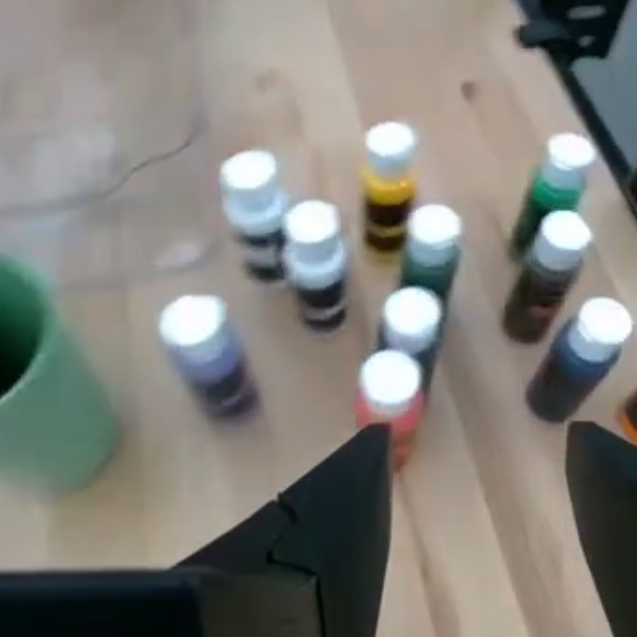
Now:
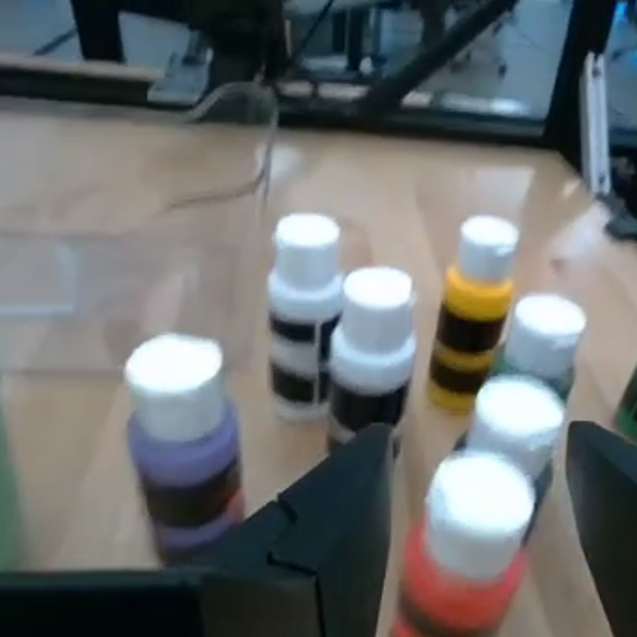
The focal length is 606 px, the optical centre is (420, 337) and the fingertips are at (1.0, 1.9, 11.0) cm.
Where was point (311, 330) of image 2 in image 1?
[266, 239]
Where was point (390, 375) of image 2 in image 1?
[329, 276]
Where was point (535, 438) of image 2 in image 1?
[422, 332]
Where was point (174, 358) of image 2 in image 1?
[191, 318]
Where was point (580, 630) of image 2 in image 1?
[482, 418]
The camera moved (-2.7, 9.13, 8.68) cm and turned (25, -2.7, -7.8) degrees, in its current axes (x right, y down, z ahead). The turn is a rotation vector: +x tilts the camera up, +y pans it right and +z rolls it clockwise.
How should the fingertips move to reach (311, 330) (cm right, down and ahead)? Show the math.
In image 1: (266, 239)
Lens distortion: small
Without the rotation = (266, 239) rotated by (-25, 2.7, 7.8) degrees = (290, 489)
Shift in y = 489 - 330 = 159 px
Pixels from centre = 489 - 337 = 152 px
Depth = (focal length × move down - pixels from centre × move ahead) / shift = (606 × 9.13 - 152 × 8.68) / 159 = (5532.78 - 1319.36) / 159 = 4213.42 / 159 = 26.5 cm
Right of the camera = (x - centre x) × depth / focal length = (311 - 420) × 26.5 / 606 = -4.8 cm
Down from the camera = (y - centre y) × depth / focal length = (330 - 337) × 26.5 / 606 = -0.3 cm
From the fingertips = (right, down, depth) - fingertips = (-4.8, -0.3, 26.5) - (1.0, 1.9, 11.0) = (-5.8, -2.2, 15.5) cm
If I closed now, would that point be between the fingertips? no
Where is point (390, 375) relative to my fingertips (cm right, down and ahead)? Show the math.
In image 1: (329, 276)
Lens distortion: small
Without the rotation = (329, 276) rotated by (-25, 2.7, 7.8) degrees = (345, 537)
Shift in y = 537 - 375 = 162 px
Pixels from centre = 537 - 337 = 200 px
Depth = (focal length × move down - pixels from centre × move ahead) / shift = (606 × 9.13 - 200 × 8.68) / 162 = (5532.78 - 1736) / 162 = 3796.78 / 162 = 23.4 cm
Right of the camera = (x - centre x) × depth / focal length = (390 - 420) × 23.4 / 606 = -1.2 cm
Down from the camera = (y - centre y) × depth / focal length = (375 - 337) × 23.4 / 606 = 1.5 cm
From the fingertips = (right, down, depth) - fingertips = (-1.2, 1.5, 23.4) - (1.0, 1.9, 11.0) = (-2.2, -0.4, 12.4) cm
If I closed now, would that point be between the fingertips? no
